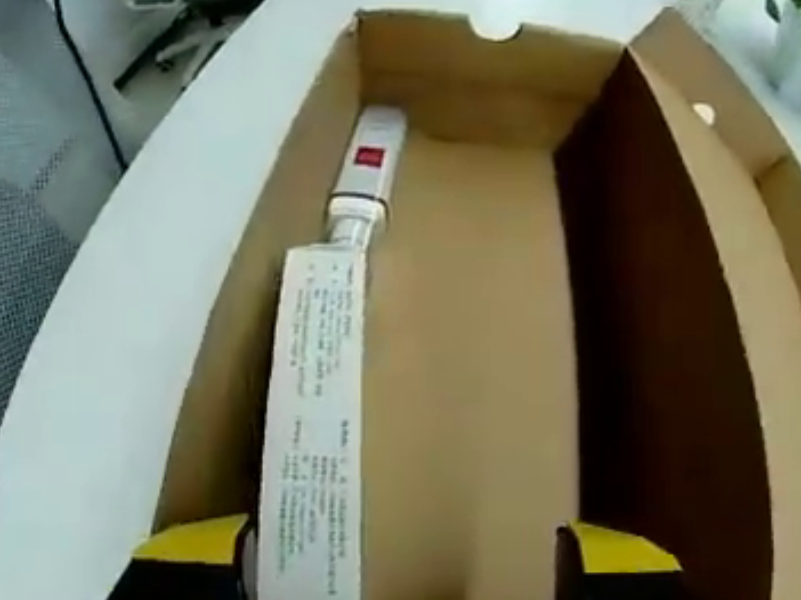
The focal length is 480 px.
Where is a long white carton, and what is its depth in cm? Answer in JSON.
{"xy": [306, 571], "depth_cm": 10.8}
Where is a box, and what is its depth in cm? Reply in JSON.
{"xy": [617, 325], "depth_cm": 20.3}
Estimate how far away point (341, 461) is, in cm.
12.5
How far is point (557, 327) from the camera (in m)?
0.222
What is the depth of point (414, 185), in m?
0.270
